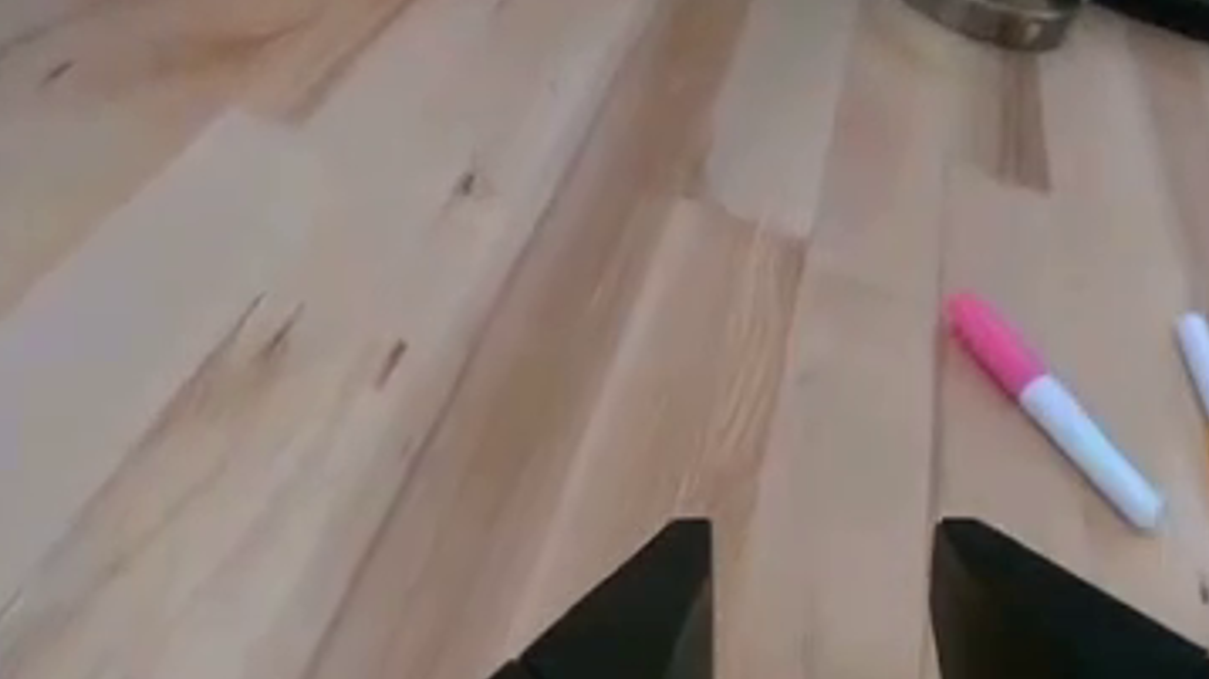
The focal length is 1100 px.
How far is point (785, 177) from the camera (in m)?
0.371
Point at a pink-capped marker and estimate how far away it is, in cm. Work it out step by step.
Location: (984, 336)
Edge pixels: (951, 298), (1157, 521)
Span in the image = √((1157 − 951)² + (521 − 298)²) = 304 px
Actual span ≈ 8.9 cm
Depth = focal length × actual span / span in the image = 1100 × 8.9 / 304 = 32.2 cm
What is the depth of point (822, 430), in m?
0.288
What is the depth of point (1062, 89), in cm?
48.5
